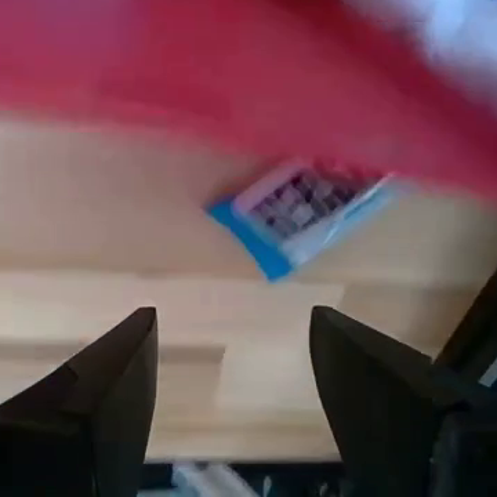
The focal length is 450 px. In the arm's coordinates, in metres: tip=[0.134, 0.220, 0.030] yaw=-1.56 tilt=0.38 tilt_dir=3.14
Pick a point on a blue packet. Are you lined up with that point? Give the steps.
Blue packet: pixel (297, 211)
Going straight down, the gripper lands at: (234, 234)
Offset right in the picture ≈ 0.018 m
Offset up in the picture ≈ 0.009 m
Picture right, in the arm's axes = (cos(yaw), sin(yaw)) = (cos(-1.56), sin(-1.56)) = (0.011, -1.000)
Picture up, in the arm's axes = (-sin(yaw), cos(yaw)) = (1.000, 0.011)
Move = offset right × picture right + offset up × picture up = 0.018 × (0.011, -1.000) + 0.009 × (1.000, 0.011) = (0.009, -0.018) m
Target = tip + move = (0.134, 0.220) + (0.009, -0.018) = (0.143, 0.202) m
Distance to move = √(0.009² + (-0.018)²) = 0.02012 m
Lined up (within 0.02 m)? 0.02012 ≥ 0.02, so no
